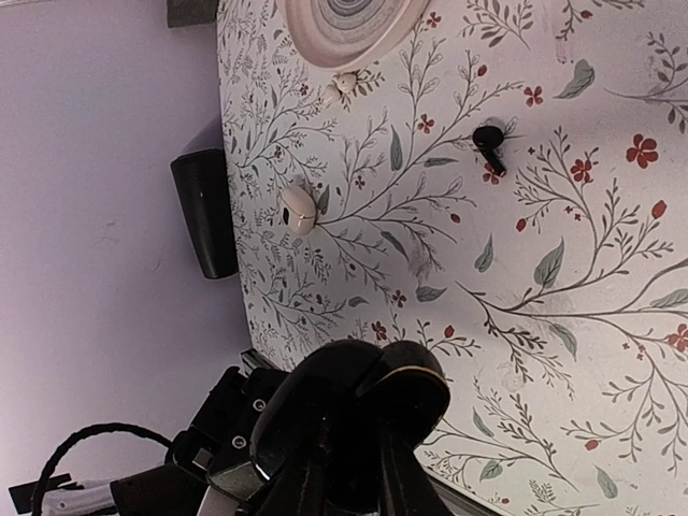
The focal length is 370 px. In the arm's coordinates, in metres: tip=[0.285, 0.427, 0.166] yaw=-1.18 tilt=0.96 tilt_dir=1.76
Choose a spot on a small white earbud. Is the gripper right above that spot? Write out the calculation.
Small white earbud: pixel (344, 82)
Where the gripper would land: (350, 443)
Error right in the picture ~ -0.189 m
Error up in the picture ~ 0.138 m
Picture right, in the arm's axes = (cos(yaw), sin(yaw)) = (cos(-1.18), sin(-1.18)) = (0.381, -0.925)
Picture up, in the arm's axes = (-sin(yaw), cos(yaw)) = (0.925, 0.381)
Move = error right * picture right + error up * picture up = -0.189 * (0.381, -0.925) + 0.138 * (0.925, 0.381) = (0.056, 0.227) m
Goal = tip + move = (0.285, 0.427) + (0.056, 0.227) = (0.341, 0.654) m
Length of the move = sqrt(0.056**2 + 0.227**2) = 0.234 m
Lined up (within 0.02 m)? 0.234 >= 0.02, so no
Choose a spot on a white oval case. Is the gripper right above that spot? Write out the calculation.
White oval case: pixel (298, 208)
Where the gripper would land: (350, 443)
Error right in the picture ~ -0.260 m
Error up in the picture ~ 0.025 m
Picture right, in the arm's axes = (cos(yaw), sin(yaw)) = (cos(-1.18), sin(-1.18)) = (0.381, -0.925)
Picture up, in the arm's axes = (-sin(yaw), cos(yaw)) = (0.925, 0.381)
Move = error right * picture right + error up * picture up = -0.260 * (0.381, -0.925) + 0.025 * (0.925, 0.381) = (-0.076, 0.250) m
Goal = tip + move = (0.285, 0.427) + (-0.076, 0.250) = (0.209, 0.677) m
Length of the move = sqrt((-0.076)**2 + 0.250**2) = 0.261 m
Lined up (within 0.02 m)? 0.261 >= 0.02, so no
